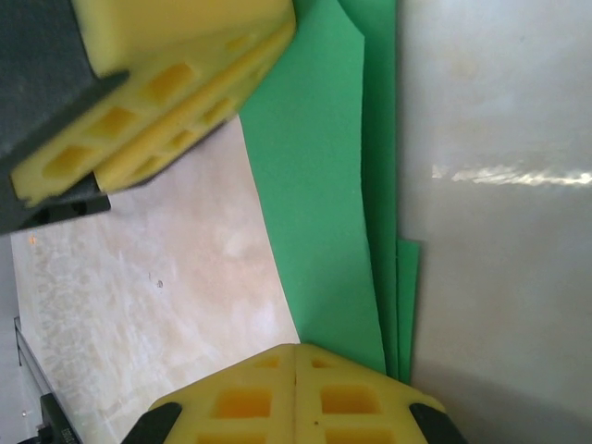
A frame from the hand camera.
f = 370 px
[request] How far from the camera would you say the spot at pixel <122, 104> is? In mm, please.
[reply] 53 millimeters
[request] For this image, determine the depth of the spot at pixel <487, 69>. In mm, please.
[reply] 60 millimeters
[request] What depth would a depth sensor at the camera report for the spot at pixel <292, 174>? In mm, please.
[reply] 84 millimeters
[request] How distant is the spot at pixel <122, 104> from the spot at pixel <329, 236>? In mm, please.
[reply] 47 millimeters
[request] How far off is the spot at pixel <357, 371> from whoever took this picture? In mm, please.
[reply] 75 millimeters
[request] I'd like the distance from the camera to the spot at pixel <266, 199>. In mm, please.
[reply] 92 millimeters
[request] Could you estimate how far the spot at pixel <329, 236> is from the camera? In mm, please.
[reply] 80 millimeters
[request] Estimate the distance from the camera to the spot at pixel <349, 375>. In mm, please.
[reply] 73 millimeters
